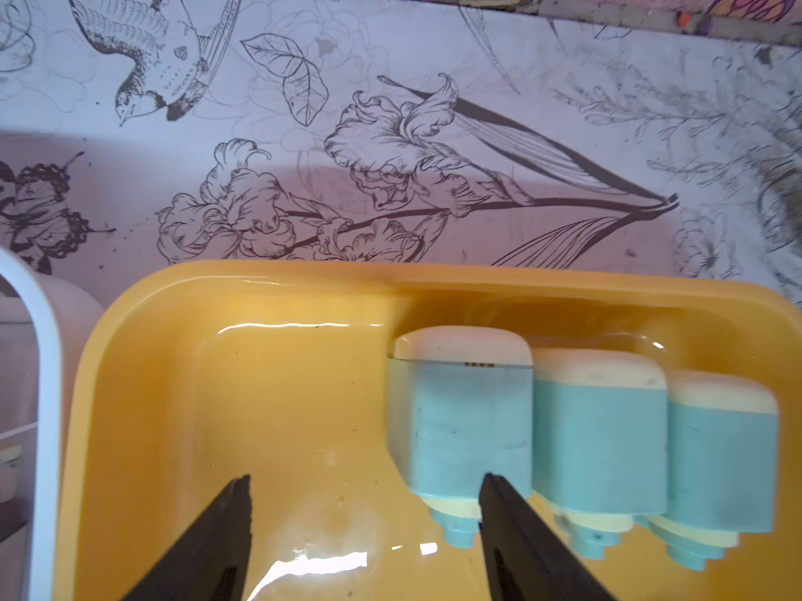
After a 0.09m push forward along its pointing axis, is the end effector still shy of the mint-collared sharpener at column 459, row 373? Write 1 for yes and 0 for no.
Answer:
0
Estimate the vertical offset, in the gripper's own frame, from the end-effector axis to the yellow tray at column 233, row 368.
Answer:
The gripper should go 0.039m down.
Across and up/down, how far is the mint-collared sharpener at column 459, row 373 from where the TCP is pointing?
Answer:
Translate 0.037m to the right and 0.000m up.
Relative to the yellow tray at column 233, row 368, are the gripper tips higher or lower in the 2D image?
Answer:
The gripper tips are lower in the 2D image.
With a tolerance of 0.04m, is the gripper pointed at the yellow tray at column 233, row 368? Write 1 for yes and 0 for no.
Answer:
0
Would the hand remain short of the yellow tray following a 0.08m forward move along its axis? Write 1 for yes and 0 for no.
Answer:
1
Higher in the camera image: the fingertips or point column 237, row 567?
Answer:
In the camera image, the fingertips appear higher than point column 237, row 567.
